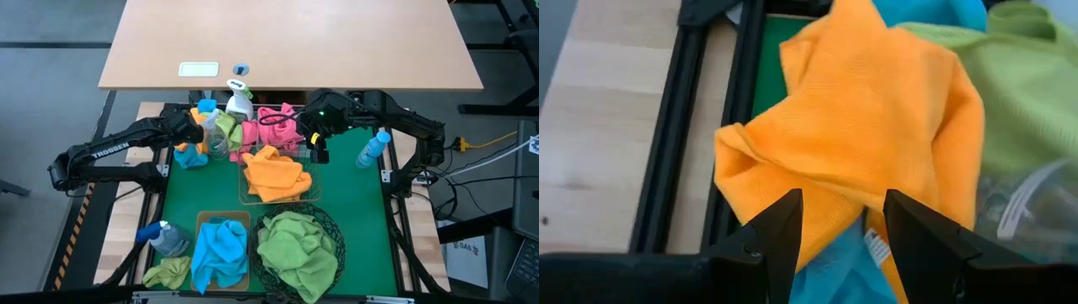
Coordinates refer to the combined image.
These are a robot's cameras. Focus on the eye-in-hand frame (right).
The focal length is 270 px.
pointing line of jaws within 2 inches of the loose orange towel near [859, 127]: yes
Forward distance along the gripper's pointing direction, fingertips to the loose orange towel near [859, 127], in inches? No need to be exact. about 2 inches
